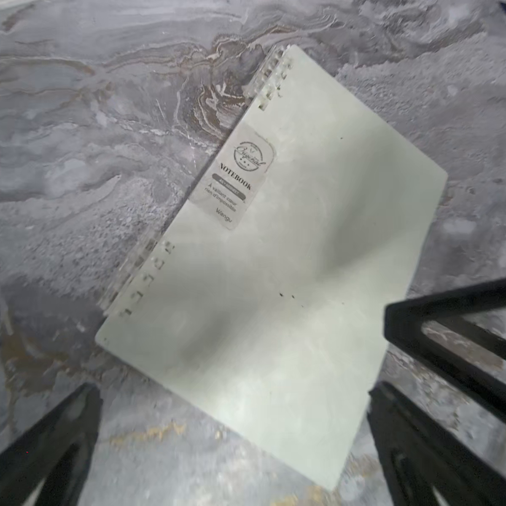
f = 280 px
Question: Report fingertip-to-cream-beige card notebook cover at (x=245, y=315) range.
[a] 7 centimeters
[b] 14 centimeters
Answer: [a] 7 centimeters

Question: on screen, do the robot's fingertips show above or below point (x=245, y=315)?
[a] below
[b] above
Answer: [a] below

